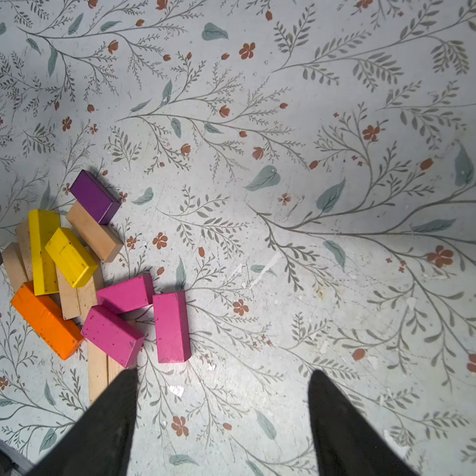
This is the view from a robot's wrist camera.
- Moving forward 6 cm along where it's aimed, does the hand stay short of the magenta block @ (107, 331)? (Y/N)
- Y
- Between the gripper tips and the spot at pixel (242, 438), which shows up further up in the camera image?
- The gripper tips are further up in the camera image.
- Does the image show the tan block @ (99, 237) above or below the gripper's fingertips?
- In the image, the tan block @ (99, 237) is above the gripper's fingertips.
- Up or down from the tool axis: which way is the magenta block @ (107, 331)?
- The gripper should go down.
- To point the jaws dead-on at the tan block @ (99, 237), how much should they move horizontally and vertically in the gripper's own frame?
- Move the gripper 13.8 cm left and 4.6 cm down.
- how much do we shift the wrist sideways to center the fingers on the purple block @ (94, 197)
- 14.6 cm left, roughly.
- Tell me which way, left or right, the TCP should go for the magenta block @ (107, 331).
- Hmm, left.
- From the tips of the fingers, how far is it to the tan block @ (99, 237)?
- 24.3 cm, roughly.
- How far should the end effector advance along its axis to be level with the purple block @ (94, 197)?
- Around 21.9 cm forward.
